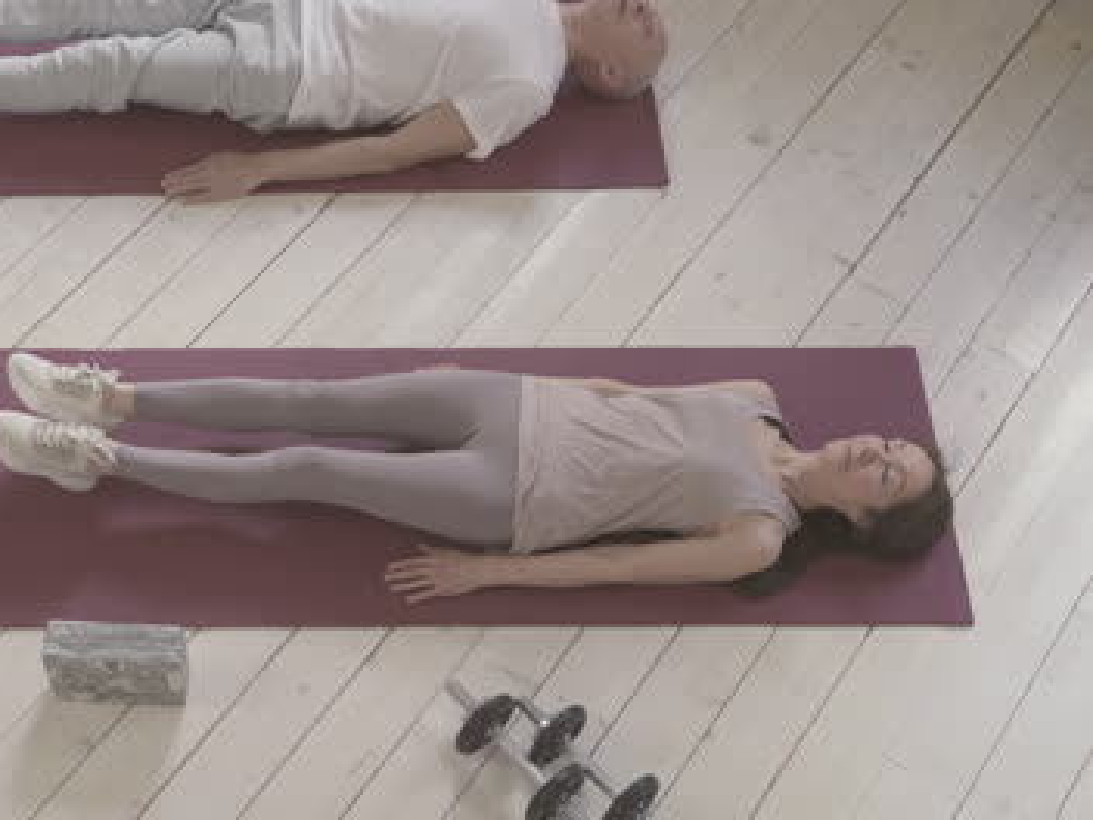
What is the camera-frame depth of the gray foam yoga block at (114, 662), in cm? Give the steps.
Edges: (42, 659), (189, 667)
Actual span across the line of sight ≈ 22.9 cm
Span in pixels = √((189 − 42)² + (667 − 659)²) = 147 px
Focal length ≈ 1610 px
Distance = focal length × actual span ÷ span in pixels = 1610 × 22.9 ÷ 147 = 250.8 cm
